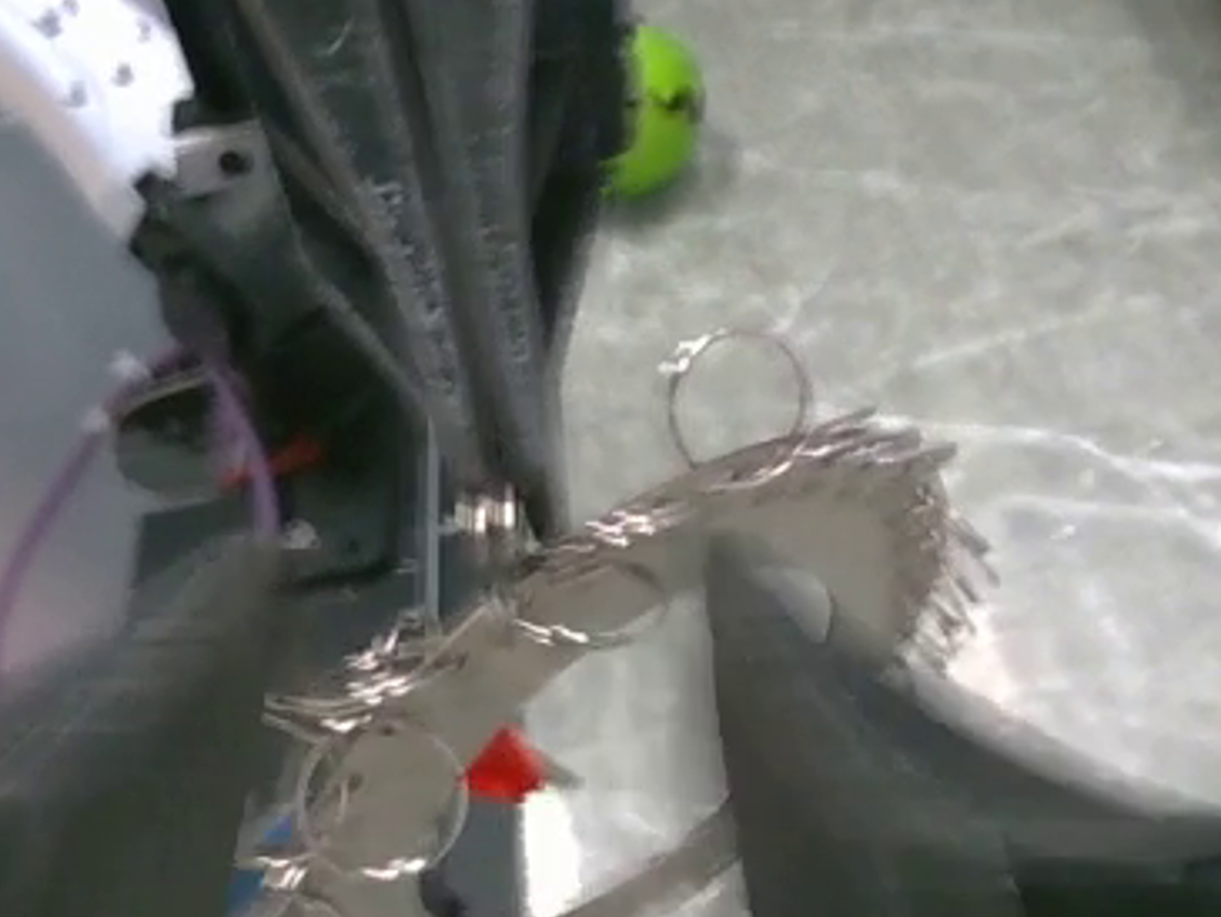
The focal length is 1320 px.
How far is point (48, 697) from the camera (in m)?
0.096
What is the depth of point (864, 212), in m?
0.592
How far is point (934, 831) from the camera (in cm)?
6.7
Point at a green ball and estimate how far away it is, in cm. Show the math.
Position in the image: (664, 68)
Edge pixels: (646, 191), (675, 37)
Apparent size = √((675 − 646)² + (191 − 37)²) = 157 px
True size ≈ 6.9 cm
Distance from the camera = focal length × true size ÷ apparent size = 1320 × 6.9 ÷ 157 = 58.0 cm
